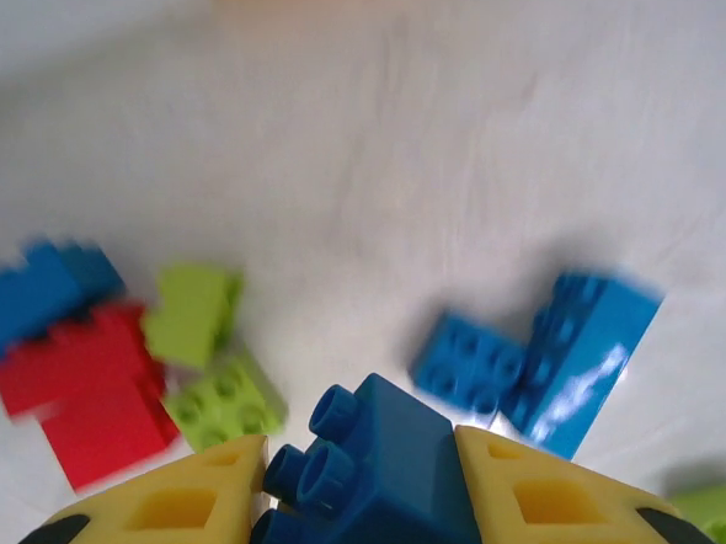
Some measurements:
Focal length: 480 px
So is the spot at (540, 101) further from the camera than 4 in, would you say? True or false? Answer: True.
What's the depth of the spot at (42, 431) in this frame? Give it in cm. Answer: Roughly 18.4 cm.
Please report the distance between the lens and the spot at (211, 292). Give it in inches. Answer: Roughly 6.0 in.
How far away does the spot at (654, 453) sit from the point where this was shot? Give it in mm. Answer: Roughly 194 mm.
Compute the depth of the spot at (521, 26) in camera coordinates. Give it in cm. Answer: Roughly 18.5 cm.
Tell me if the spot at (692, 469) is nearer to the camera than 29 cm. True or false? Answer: True.
